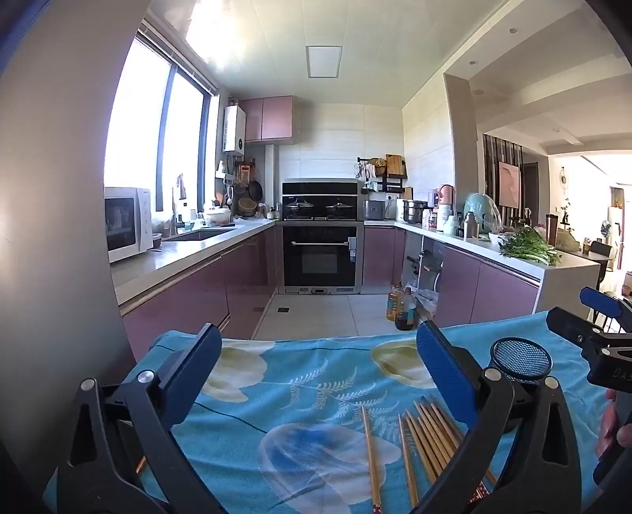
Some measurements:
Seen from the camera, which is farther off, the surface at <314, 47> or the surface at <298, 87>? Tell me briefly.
The surface at <298, 87> is further away.
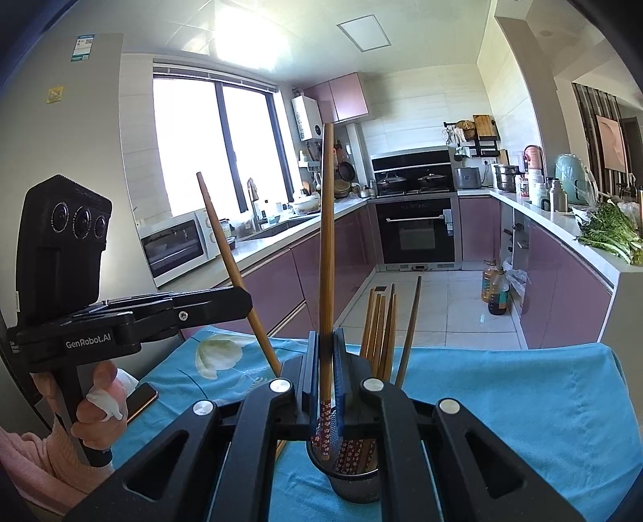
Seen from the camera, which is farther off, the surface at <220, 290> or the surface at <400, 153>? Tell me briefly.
The surface at <400, 153> is further away.
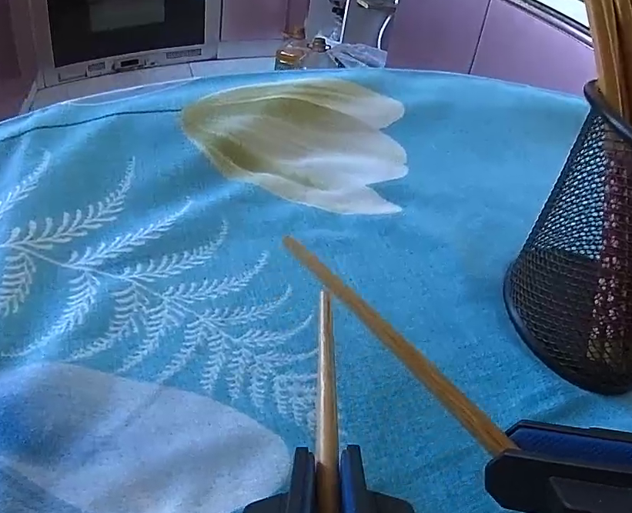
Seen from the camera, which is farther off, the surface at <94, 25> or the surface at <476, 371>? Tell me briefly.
The surface at <94, 25> is further away.
